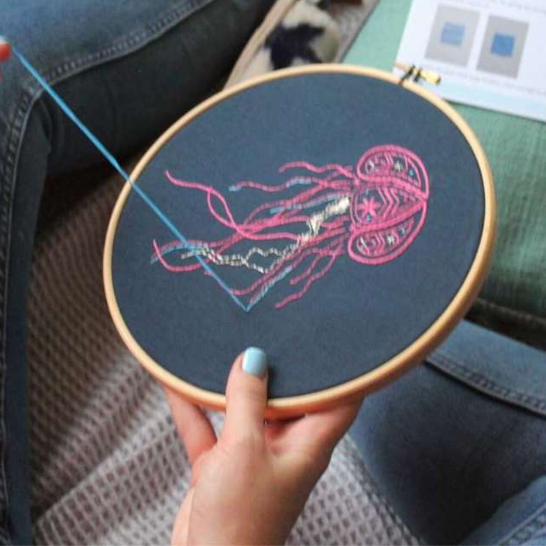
Prompt: Where along the depth axis is the embroidery hoop at pixel 374,373, counting from the camera? Reply in plain English.
Response: It's roughly 57.7 centimeters from the lens.

Prompt: Where along the depth axis is pixel 411,414, counting from the camera? Reply in plain English.
Response: It's roughly 70.7 centimeters from the lens.

Prompt: Where along the depth axis is pixel 239,147, counting from the camera? Reply in plain English.
Response: It's roughly 66.1 centimeters from the lens.

Prompt: Where along the depth axis is pixel 447,145, counting from the camera? Reply in plain English.
Response: It's roughly 62.8 centimeters from the lens.

Prompt: Where along the depth axis is pixel 195,421, counting from the camera? Reply in plain English.
Response: It's roughly 65.1 centimeters from the lens.

